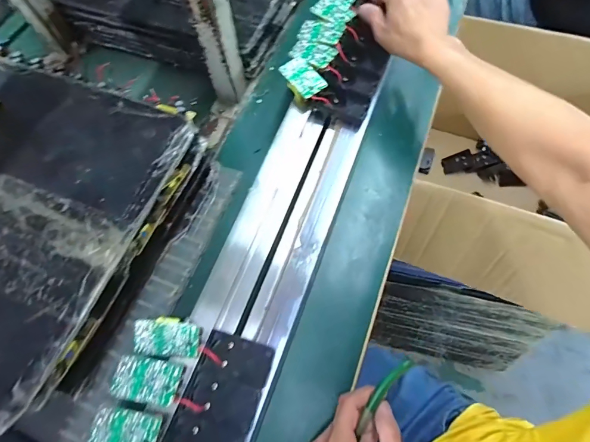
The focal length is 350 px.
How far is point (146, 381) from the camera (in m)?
0.34
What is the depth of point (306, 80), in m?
0.48
